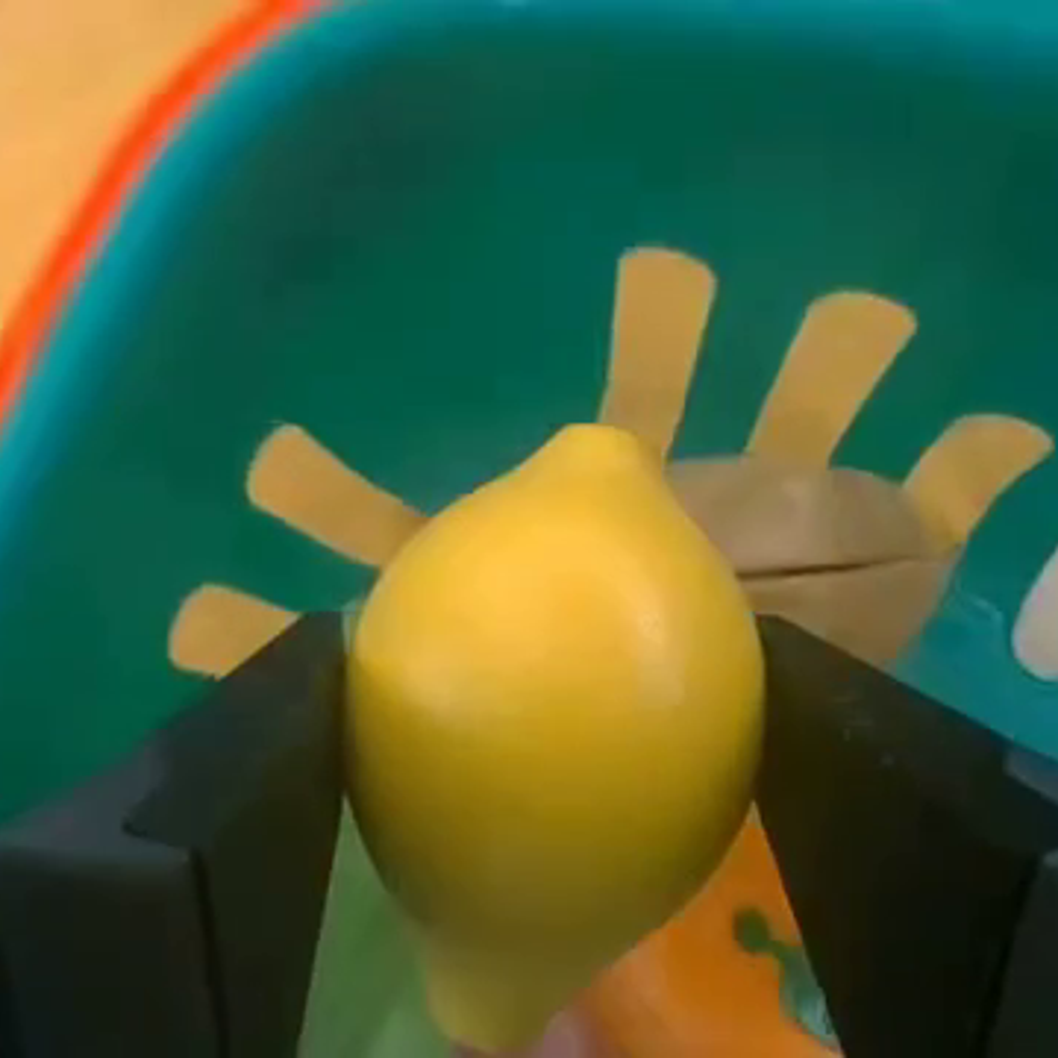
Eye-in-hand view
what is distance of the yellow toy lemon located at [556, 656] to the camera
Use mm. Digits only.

83

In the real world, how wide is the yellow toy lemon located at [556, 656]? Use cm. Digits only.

4.3

